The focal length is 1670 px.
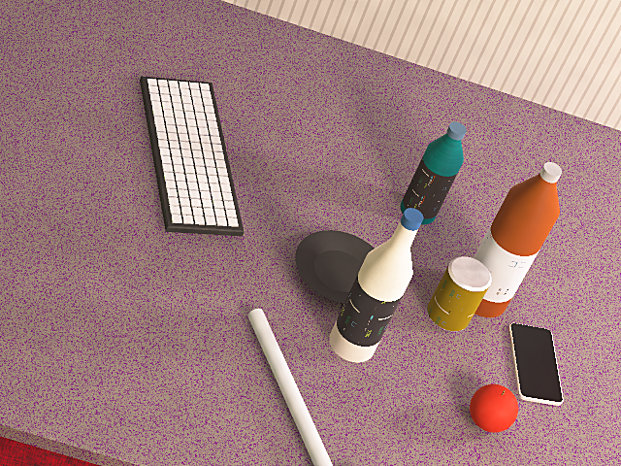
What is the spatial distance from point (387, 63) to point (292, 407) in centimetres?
90.1

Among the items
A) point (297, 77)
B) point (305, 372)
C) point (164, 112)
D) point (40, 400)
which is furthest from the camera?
point (297, 77)

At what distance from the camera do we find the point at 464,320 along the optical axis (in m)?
2.710

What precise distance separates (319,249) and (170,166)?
0.286m

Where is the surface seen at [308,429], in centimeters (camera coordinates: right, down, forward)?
(-0.4, 29.1, 247.1)

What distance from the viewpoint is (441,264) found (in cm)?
283.1

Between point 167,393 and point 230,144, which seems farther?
point 230,144

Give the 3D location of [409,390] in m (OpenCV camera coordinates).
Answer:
(0.156, 0.247, 2.615)

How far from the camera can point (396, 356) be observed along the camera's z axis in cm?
265.6

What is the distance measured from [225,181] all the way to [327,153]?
23.2 cm

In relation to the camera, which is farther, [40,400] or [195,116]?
[195,116]

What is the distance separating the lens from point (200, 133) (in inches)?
112.36

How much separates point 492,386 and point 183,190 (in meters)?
0.603

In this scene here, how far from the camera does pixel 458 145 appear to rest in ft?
9.115

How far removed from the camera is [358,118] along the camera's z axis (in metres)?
3.028

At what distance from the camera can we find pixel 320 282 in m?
2.711

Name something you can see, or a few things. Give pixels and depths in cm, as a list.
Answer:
- keyboard [190,157]: 280.9 cm
- phone [535,364]: 272.2 cm

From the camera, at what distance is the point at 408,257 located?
2486 mm
